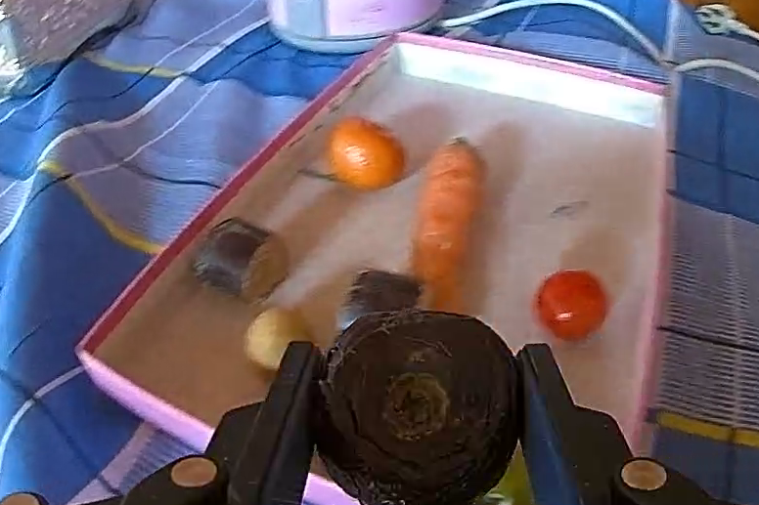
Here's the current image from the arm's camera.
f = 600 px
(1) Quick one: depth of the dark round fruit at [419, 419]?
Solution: 10.1 centimetres
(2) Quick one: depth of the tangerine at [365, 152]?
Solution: 28.7 centimetres
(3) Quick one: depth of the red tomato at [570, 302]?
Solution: 22.2 centimetres
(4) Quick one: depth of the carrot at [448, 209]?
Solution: 26.0 centimetres
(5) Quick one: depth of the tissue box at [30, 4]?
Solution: 38.4 centimetres
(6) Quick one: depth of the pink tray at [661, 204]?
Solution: 26.1 centimetres
